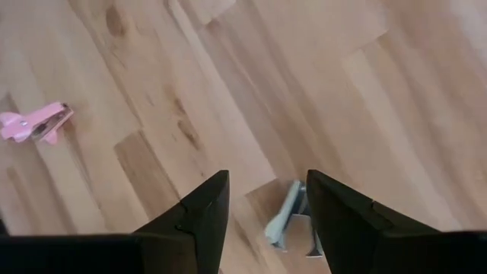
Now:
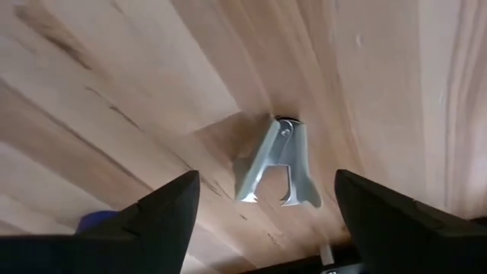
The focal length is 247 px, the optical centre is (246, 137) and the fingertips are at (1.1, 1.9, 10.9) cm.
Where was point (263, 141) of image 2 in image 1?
[288, 194]
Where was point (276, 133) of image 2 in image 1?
[297, 188]
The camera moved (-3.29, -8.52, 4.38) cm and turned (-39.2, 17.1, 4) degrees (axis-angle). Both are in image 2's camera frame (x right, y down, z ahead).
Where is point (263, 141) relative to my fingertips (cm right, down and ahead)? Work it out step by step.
Match in image 1: (288, 194)
Lens distortion: small
Corrected for the turn = (288, 194) rotated by (39.2, -17.1, -4) degrees = (209, 14)
Parallax in y = 14 − 141 = -127 px
Pixels from centre = 14 − 137 = -123 px
Depth = (focal length × move down − pixels from centre × move ahead) ÷ parallax = (247 × (-8.52) − (-123) × 4.38) ÷ (-127) = (-2104.44 − (-538.74)) ÷ (-127) = -1565.7 ÷ (-127) = 12.3 cm
Right of the camera = (x − centre x) × depth ÷ focal length = (263 − 246) × 12.3 ÷ 247 = 0.8 cm
Down from the camera = (y − centre y) × depth ÷ focal length = (141 − 137) × 12.3 ÷ 247 = 0.2 cm
From the fingertips = (right, down, depth) − fingertips = (0.8, 0.2, 12.3) − (1.1, 1.9, 10.9) = (-0.3, -1.7, 1.4) cm
Between the fingers? no
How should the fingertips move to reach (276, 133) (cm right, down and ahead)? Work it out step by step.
Match in image 1: (297, 188)
Lens distortion: small
Corrected for the turn = (297, 188) rotated by (39.2, -17.1, -4) degrees = (218, 6)
Parallax in y = 6 − 133 = -127 px
Pixels from centre = 6 − 137 = -131 px
Depth = (focal length × move down − pixels from centre × move ahead) ÷ parallax = (247 × (-8.52) − (-131) × 4.38) ÷ (-127) = (-2104.44 − (-573.78)) ÷ (-127) = -1530.66 ÷ (-127) = 12.1 cm
Right of the camera = (x − centre x) × depth ÷ focal length = (276 − 246) × 12.1 ÷ 247 = 1.5 cm
Down from the camera = (y − centre y) × depth ÷ focal length = (133 − 137) × 12.1 ÷ 247 = -0.2 cm
From the fingertips = (right, down, depth) − fingertips = (1.5, -0.2, 12.1) − (1.1, 1.9, 10.9) = (0.4, -2.1, 1.2) cm
Between the fingers? no
